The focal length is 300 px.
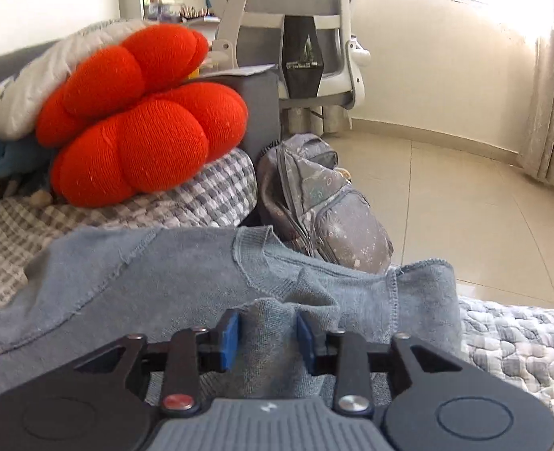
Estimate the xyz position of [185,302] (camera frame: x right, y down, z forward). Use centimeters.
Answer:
(-6.9, 5.8, 21.3)

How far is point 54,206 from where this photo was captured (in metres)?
0.387

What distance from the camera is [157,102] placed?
387mm

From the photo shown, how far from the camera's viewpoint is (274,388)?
12.1cm

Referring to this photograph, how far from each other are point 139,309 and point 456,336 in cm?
23.3

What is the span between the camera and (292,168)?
592 mm

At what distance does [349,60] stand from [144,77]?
2.313ft

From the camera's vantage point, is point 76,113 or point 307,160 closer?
point 76,113

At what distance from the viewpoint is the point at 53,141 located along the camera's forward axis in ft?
1.273

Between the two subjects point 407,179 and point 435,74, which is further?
point 435,74

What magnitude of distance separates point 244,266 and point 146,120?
24.7 centimetres

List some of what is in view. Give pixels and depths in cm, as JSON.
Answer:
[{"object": "sweater", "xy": [184, 267], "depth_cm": 25.1}, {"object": "desk chair", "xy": [303, 38], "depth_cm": 72.9}, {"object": "grey backpack", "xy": [324, 207], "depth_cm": 65.5}]

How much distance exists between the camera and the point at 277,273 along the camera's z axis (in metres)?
0.243

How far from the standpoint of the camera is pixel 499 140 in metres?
1.520

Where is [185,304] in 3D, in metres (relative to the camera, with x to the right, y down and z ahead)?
(-0.069, 0.059, 0.211)

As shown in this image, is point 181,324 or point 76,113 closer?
point 181,324

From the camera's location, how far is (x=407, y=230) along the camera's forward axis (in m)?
0.993

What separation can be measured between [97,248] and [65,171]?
0.594 feet
